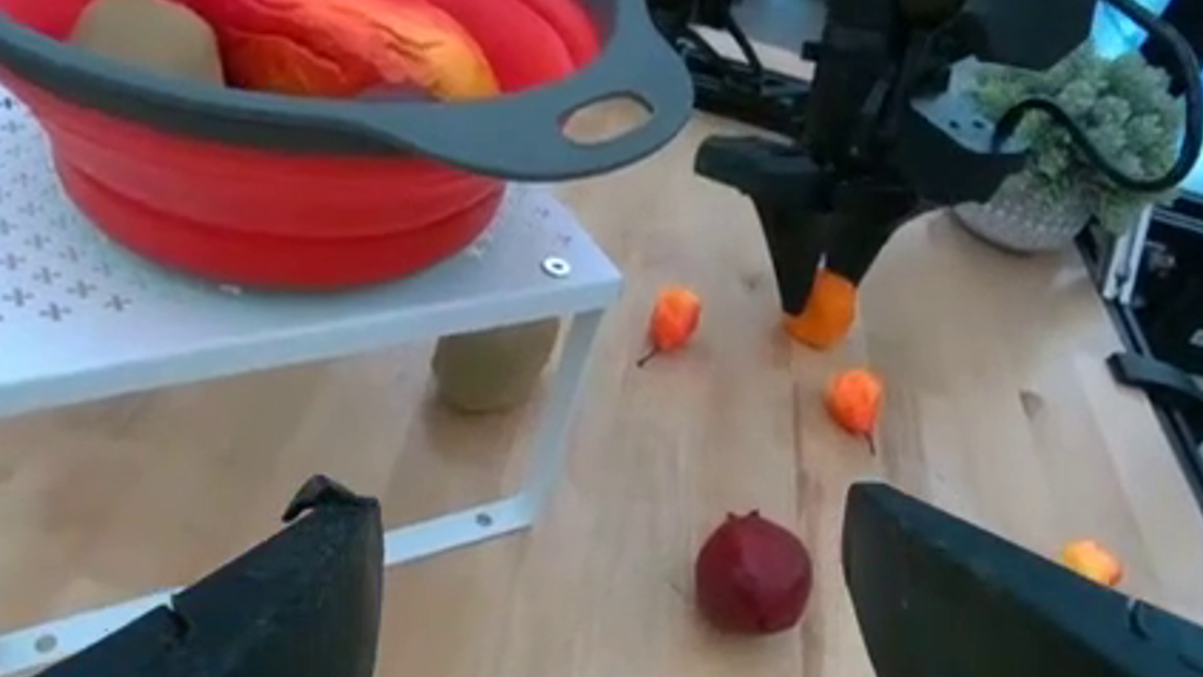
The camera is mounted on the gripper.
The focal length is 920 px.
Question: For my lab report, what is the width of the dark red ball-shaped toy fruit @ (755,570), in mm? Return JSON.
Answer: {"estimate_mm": 44}

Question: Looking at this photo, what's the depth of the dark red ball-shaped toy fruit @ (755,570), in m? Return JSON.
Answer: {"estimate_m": 0.36}

